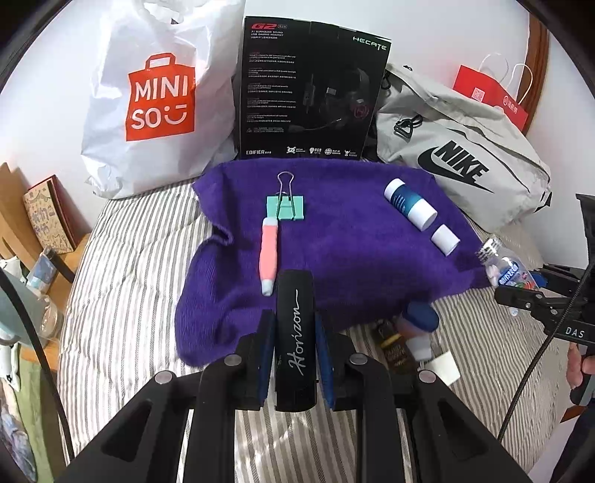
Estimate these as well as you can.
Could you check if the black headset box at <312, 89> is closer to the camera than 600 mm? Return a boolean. True
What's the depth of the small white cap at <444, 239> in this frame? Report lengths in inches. Roughly 9.7 in
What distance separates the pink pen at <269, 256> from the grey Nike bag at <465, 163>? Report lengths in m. Roughly 0.341 m
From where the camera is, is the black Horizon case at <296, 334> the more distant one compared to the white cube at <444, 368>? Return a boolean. False
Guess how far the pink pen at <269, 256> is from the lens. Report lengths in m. Roughly 0.212 m
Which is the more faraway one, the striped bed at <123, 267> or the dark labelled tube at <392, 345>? The striped bed
